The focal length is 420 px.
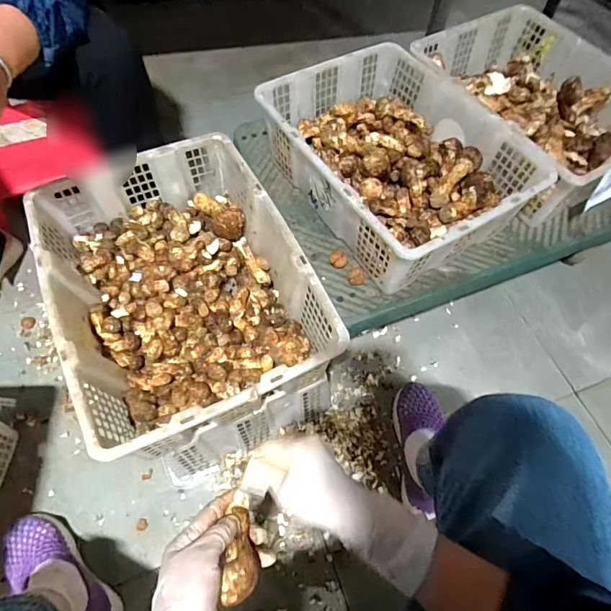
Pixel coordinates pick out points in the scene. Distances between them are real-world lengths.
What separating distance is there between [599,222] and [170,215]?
85.2cm

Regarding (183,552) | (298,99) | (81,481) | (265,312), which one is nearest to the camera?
(183,552)

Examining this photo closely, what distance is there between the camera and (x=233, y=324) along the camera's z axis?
709 millimetres

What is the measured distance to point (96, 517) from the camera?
0.736 metres

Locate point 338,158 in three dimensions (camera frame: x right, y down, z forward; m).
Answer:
(0.063, -0.281, 0.802)

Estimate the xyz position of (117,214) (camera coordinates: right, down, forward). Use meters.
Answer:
(-0.347, -0.168, 0.772)

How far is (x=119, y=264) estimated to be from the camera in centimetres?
75.6

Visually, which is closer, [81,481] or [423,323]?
[81,481]

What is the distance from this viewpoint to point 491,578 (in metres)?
0.304

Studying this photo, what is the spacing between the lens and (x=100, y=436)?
1.681 feet

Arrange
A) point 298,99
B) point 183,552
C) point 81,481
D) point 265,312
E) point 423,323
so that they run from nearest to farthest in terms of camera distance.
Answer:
point 183,552 < point 265,312 < point 81,481 < point 298,99 < point 423,323

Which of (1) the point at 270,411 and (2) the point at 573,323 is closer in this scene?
(1) the point at 270,411

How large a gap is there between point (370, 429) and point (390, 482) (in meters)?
0.099

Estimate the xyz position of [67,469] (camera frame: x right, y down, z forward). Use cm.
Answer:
(-43.7, 30.1, 76.9)

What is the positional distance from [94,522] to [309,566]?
381mm

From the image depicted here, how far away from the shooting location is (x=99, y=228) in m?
0.764

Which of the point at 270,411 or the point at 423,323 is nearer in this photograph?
the point at 270,411

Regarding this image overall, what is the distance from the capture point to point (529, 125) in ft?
2.610

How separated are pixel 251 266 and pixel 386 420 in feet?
1.325

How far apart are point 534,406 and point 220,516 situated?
0.305 metres

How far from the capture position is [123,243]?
29.89 inches

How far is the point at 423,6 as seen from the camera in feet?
5.031

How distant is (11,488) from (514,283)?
1.109 metres
